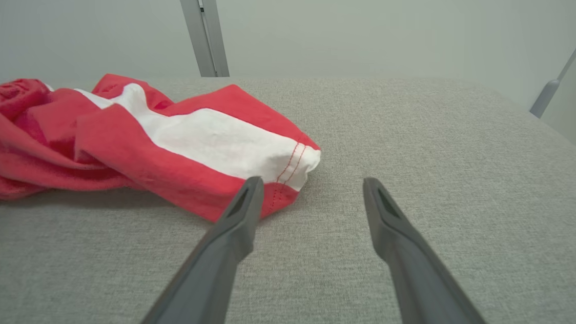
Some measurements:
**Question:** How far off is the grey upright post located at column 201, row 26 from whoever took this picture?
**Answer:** The grey upright post located at column 201, row 26 sits about 61 cm away.

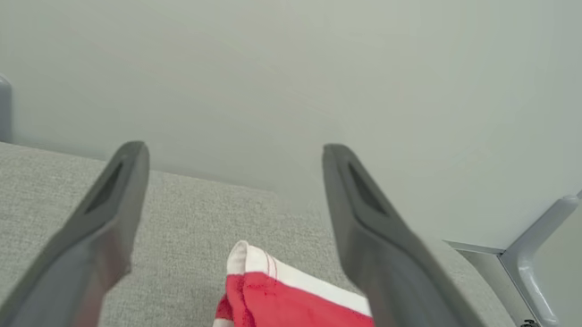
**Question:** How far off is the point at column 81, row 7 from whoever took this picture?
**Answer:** The point at column 81, row 7 sits about 48 cm away.

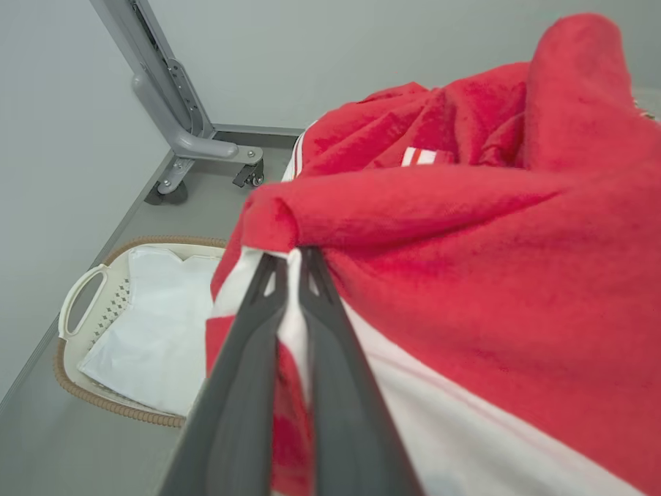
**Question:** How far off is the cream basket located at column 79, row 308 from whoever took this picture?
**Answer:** The cream basket located at column 79, row 308 sits about 51 cm away.

